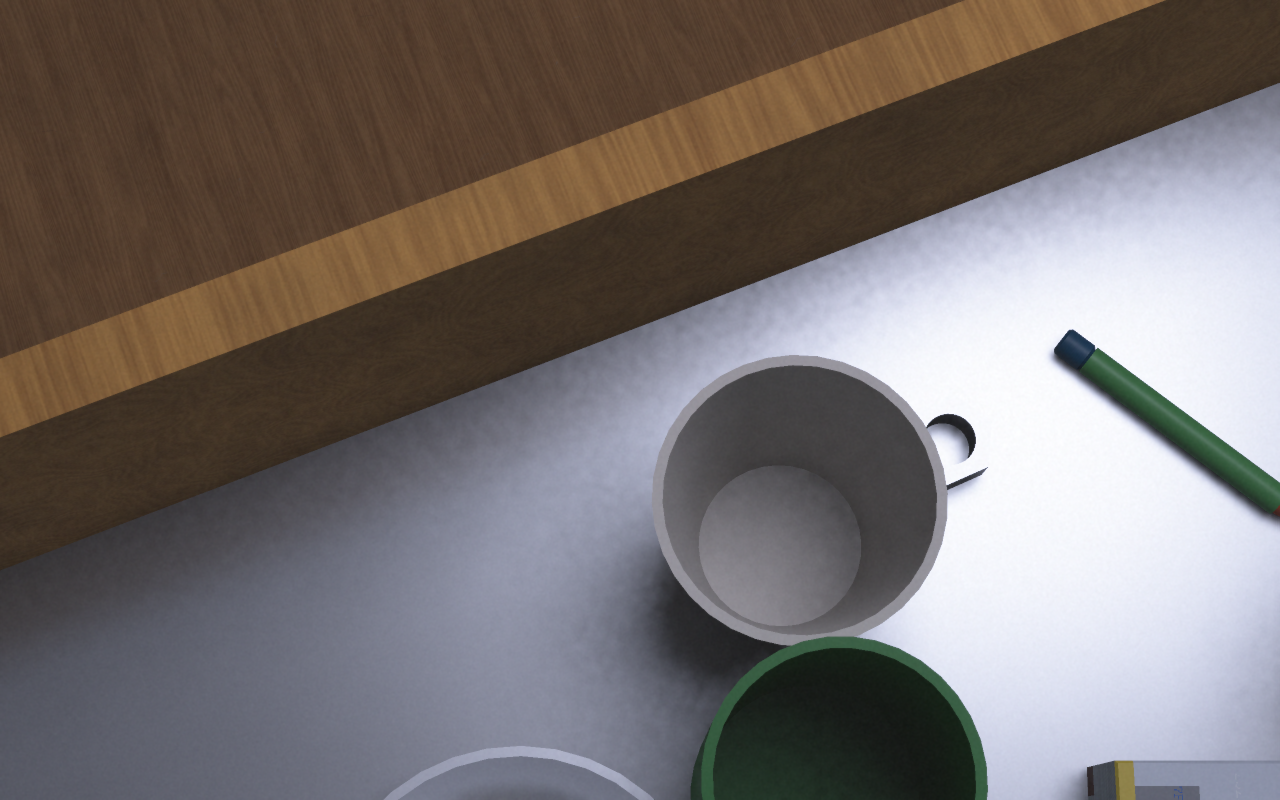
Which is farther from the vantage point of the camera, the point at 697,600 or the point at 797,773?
the point at 797,773

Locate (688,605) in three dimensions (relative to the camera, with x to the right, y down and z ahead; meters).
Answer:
(0.015, 0.065, 0.621)

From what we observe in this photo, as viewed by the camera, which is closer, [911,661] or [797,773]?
[911,661]

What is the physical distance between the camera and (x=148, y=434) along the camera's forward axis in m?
0.550

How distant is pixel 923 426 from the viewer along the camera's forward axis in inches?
21.61

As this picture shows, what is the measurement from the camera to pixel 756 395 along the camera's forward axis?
56.9 cm

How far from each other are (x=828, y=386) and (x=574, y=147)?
0.104 meters

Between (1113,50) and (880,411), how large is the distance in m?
0.122

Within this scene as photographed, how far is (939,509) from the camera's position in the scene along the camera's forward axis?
54.3 cm

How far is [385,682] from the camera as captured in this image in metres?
0.615

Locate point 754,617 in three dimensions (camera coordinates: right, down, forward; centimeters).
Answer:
(3.6, 6.8, 61.6)

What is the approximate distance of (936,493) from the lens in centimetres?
54.5

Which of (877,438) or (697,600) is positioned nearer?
(697,600)

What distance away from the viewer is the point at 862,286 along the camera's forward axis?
2.117 feet

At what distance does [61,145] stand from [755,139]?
1178mm

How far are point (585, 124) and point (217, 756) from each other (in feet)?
3.401

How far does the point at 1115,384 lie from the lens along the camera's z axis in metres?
0.628

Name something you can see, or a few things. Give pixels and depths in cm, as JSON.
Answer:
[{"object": "cup", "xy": [799, 500], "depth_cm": 62.4}]
